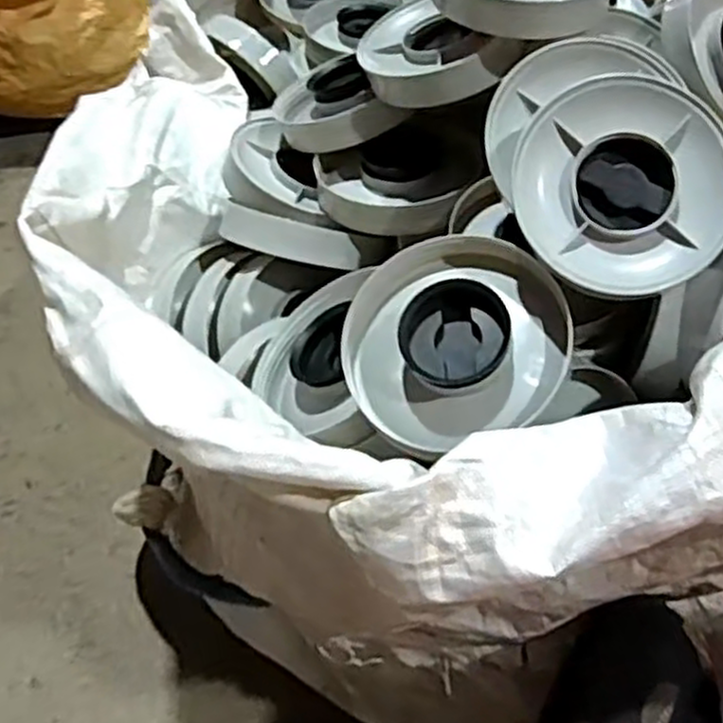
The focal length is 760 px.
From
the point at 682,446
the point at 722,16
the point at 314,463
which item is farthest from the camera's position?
the point at 722,16

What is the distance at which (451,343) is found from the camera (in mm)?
532

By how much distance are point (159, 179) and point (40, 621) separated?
1.969 feet

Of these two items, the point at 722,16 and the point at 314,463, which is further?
the point at 722,16

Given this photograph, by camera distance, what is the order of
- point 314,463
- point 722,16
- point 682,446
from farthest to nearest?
point 722,16, point 314,463, point 682,446

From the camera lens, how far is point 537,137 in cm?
50.3

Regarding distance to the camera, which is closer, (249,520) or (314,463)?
(314,463)

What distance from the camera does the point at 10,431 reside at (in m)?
1.28

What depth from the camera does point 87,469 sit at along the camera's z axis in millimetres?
1210

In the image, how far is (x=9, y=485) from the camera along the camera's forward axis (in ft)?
4.00

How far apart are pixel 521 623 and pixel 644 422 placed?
189 millimetres

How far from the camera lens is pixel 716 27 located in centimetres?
56.5

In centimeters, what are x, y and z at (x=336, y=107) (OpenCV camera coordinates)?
(-2.0, -25.4, 74.0)

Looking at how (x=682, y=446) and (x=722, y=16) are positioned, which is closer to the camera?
(x=682, y=446)

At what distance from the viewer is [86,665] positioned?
1.04m

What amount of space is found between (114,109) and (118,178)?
0.485 ft

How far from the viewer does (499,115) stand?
53.9 cm

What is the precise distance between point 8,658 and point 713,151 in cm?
97.6

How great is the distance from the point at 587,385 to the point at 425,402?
0.14 metres

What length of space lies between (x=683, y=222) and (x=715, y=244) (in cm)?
2.7

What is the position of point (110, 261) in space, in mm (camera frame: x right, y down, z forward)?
(-206, -96, 720)

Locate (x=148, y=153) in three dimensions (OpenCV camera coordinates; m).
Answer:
(-0.190, -0.203, 0.753)

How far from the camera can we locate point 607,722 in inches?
19.51
